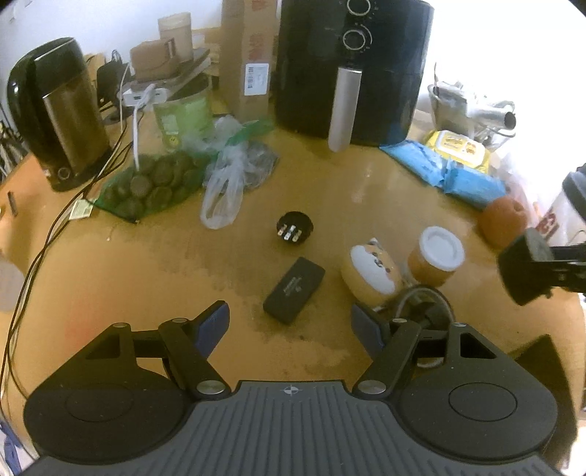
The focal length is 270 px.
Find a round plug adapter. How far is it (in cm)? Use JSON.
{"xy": [294, 228], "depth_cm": 29.9}
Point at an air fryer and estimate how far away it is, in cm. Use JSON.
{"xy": [352, 70], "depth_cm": 29.8}
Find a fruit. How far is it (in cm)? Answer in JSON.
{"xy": [504, 222], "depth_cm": 29.3}
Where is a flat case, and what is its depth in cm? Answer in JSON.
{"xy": [294, 290], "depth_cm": 25.9}
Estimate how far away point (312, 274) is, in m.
0.271
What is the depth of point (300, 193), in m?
0.365
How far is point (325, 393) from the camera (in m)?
0.060
